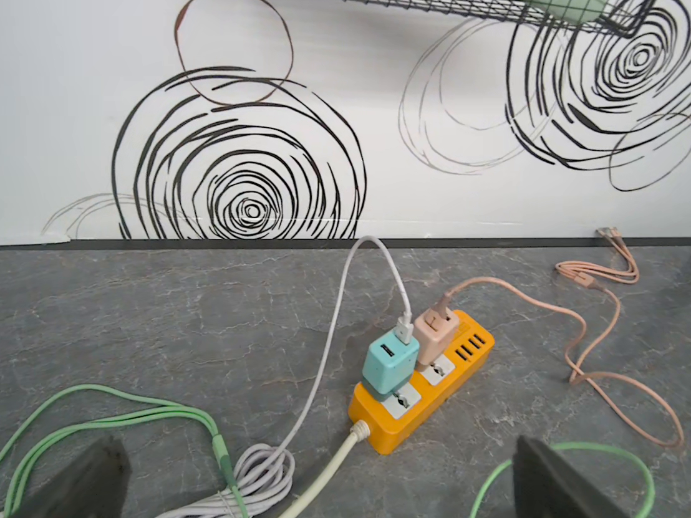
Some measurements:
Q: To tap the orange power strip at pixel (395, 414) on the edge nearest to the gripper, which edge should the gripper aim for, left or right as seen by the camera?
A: Left
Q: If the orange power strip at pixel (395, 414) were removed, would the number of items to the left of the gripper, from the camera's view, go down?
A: No
